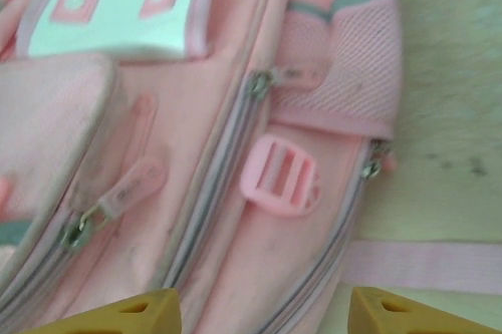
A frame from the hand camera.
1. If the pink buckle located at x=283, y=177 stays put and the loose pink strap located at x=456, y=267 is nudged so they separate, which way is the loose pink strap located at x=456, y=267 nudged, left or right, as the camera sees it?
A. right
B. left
A. right
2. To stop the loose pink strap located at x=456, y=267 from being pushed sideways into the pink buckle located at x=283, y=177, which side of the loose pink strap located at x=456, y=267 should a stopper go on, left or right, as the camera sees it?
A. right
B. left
B. left
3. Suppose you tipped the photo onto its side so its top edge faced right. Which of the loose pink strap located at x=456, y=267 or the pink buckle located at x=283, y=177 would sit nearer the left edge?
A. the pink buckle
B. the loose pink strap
B. the loose pink strap
